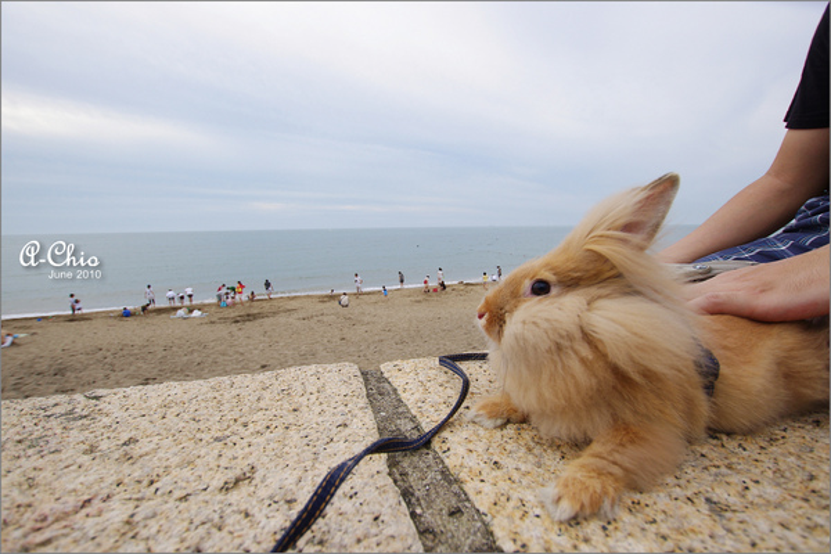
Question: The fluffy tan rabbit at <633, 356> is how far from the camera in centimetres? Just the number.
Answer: 33.0

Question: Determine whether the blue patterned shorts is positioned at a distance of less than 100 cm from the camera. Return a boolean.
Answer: true

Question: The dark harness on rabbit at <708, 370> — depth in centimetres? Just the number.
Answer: 34.3

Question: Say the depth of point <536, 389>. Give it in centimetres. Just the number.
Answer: 35.7

